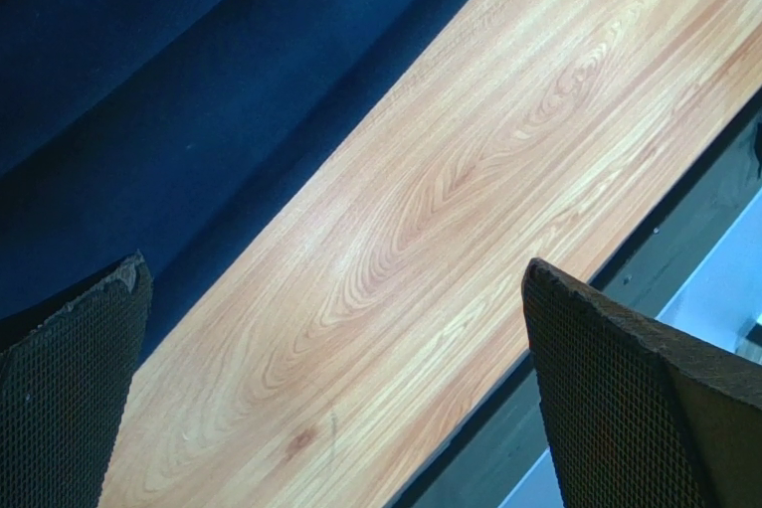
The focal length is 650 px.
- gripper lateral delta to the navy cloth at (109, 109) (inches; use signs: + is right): -2.1
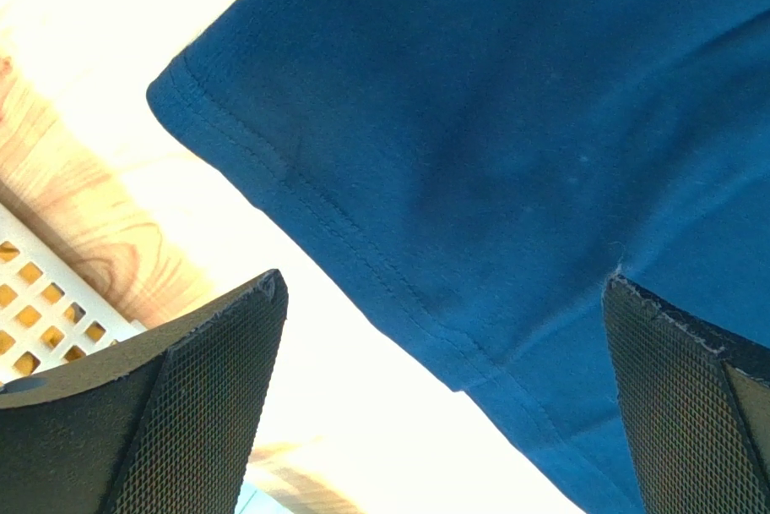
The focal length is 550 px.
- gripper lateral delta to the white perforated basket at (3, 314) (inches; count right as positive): -5.8
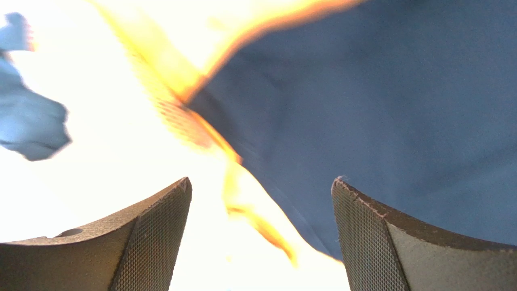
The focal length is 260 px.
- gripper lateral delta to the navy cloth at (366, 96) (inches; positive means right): 4.2
